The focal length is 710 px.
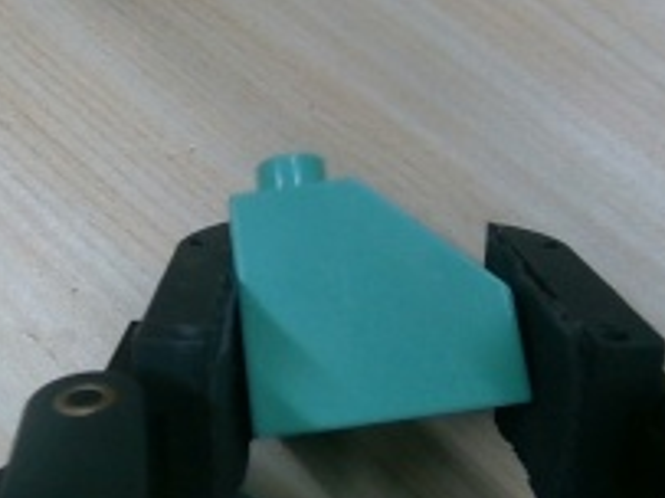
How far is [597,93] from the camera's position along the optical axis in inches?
4.74

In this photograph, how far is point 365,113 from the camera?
122mm

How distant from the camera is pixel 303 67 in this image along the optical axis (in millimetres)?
125

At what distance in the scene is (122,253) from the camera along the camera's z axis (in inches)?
4.73

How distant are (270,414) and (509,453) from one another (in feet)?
0.16

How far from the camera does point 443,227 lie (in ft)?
0.39

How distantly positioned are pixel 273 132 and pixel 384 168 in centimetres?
2.0

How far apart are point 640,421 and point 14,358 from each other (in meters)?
0.10

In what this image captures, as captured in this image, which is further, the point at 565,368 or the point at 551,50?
the point at 551,50

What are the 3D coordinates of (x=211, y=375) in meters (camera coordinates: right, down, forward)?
(-0.012, 0.012, 0.069)

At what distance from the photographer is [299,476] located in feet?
0.36

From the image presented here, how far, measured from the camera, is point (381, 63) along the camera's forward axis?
124 millimetres

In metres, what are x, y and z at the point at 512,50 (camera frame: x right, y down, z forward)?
(0.031, -0.034, 0.123)

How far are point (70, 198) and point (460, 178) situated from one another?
2.64 inches

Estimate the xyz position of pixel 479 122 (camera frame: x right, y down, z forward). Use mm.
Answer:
(25, -21, 121)

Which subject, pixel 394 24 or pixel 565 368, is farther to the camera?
pixel 394 24

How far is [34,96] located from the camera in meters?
0.13

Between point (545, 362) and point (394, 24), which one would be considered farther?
point (394, 24)

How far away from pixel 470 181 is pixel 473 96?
0.01 meters

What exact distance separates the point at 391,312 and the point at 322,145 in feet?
0.16

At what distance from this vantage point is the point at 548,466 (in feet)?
0.25
